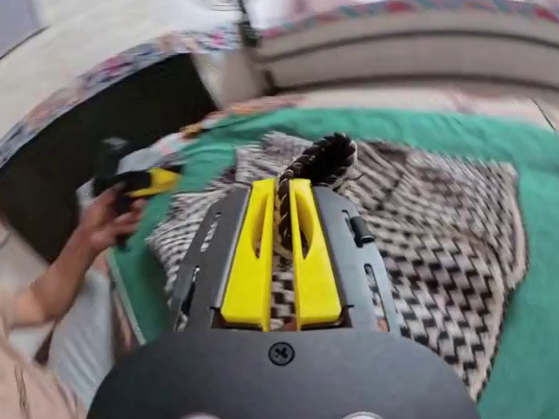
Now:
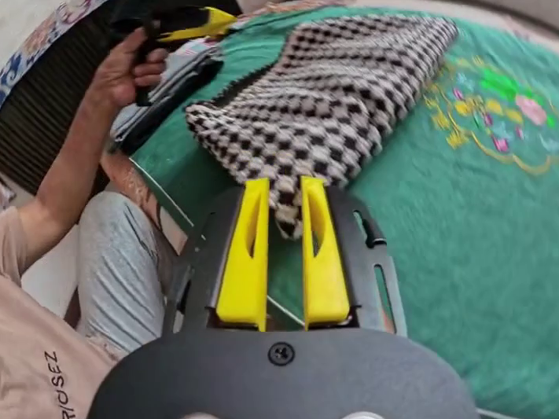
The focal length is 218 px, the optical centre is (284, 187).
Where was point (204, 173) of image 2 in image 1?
[133, 271]
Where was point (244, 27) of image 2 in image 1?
[210, 127]
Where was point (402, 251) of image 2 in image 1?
hidden
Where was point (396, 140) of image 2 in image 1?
hidden
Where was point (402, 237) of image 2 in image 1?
hidden
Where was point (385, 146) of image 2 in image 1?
hidden
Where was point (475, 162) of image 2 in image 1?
hidden
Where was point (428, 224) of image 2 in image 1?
hidden
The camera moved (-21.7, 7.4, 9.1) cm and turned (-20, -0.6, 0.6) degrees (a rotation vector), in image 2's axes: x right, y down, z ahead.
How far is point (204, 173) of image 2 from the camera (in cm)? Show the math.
Same point in image 1: (133, 271)
Lens distortion: too large to triangulate
Depth by eye ≈ 40.6 cm
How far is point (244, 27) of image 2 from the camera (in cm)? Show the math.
Same point in image 1: (210, 127)
Lens distortion: too large to triangulate
Depth by eye ≈ 90.2 cm
